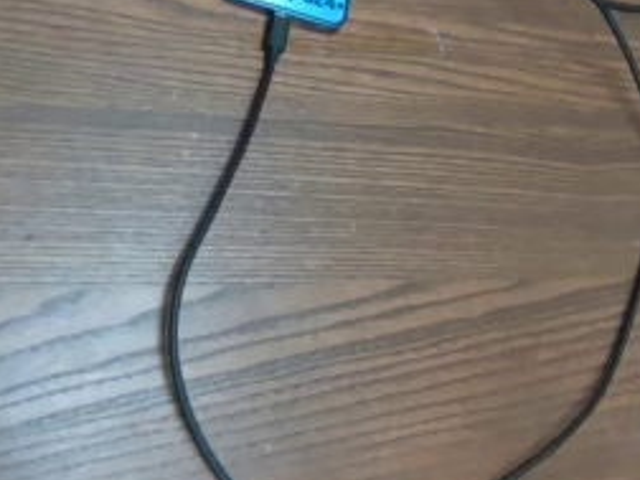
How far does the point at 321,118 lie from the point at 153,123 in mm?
94

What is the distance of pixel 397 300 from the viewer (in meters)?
0.448

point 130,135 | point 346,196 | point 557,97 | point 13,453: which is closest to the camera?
point 13,453

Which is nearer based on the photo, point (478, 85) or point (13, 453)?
point (13, 453)

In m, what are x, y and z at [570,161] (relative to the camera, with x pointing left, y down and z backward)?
(-0.153, -0.048, -0.521)

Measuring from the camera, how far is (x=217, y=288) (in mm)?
409

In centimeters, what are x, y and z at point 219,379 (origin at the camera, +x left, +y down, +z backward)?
(4.9, 6.8, -39.7)

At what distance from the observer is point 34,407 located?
1.183 feet

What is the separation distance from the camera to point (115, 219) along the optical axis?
0.398m

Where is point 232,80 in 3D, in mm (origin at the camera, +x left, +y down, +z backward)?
(47, -85, -443)

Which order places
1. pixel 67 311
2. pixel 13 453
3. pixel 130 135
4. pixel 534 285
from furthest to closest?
pixel 534 285
pixel 130 135
pixel 67 311
pixel 13 453

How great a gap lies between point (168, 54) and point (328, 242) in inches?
5.07

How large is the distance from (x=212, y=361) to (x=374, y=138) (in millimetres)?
159

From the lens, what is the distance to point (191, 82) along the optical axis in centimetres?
43.4

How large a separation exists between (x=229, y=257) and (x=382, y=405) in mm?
110

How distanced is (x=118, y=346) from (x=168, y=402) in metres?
0.036

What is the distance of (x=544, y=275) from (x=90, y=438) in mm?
275

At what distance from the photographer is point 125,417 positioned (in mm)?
375

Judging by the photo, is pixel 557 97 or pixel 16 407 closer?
pixel 16 407

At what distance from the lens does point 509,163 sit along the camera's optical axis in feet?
1.647

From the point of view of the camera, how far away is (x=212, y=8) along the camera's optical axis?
17.72 inches

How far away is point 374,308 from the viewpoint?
0.441 meters

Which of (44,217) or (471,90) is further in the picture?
(471,90)
